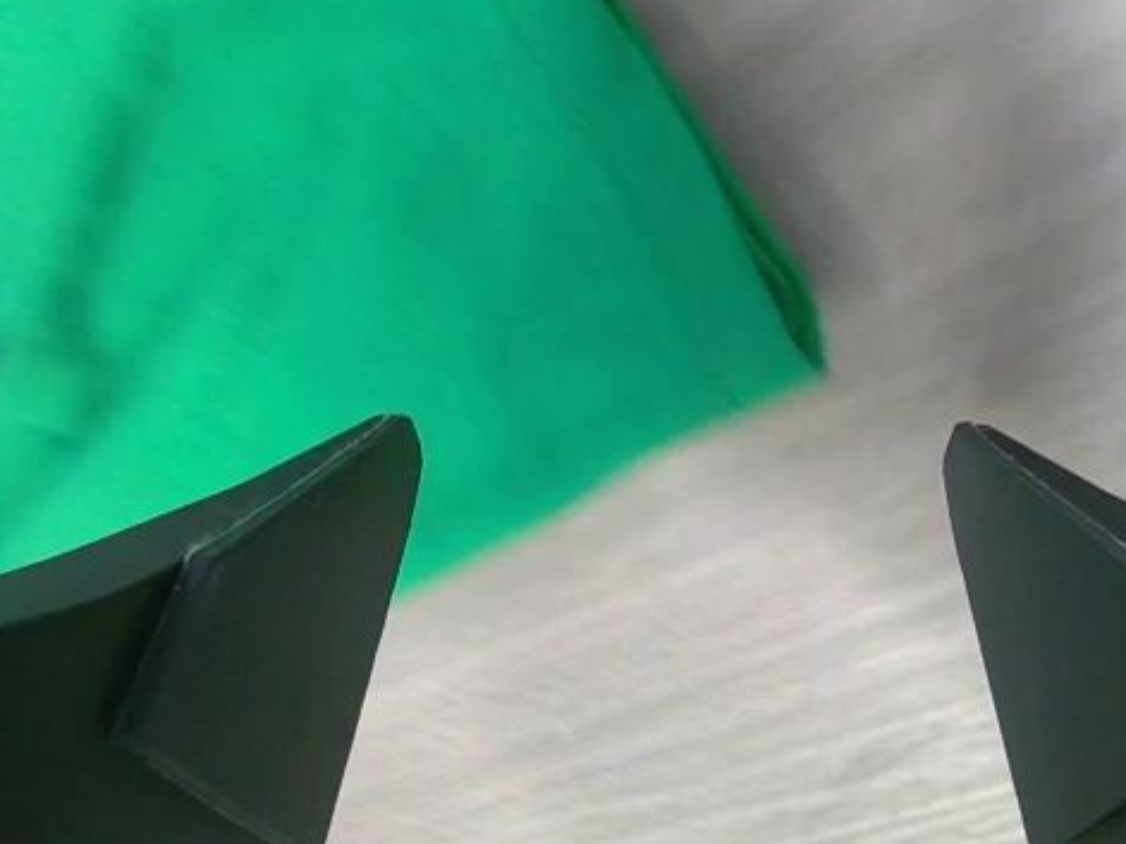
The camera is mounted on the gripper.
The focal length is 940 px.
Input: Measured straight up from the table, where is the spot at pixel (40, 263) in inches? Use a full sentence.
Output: The spot at pixel (40, 263) is 0 inches above the table.
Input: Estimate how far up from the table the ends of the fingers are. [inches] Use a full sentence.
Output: The tool tip's height over the table is 1 inch.
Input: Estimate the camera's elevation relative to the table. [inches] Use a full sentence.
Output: The camera is 6 inches above the table.
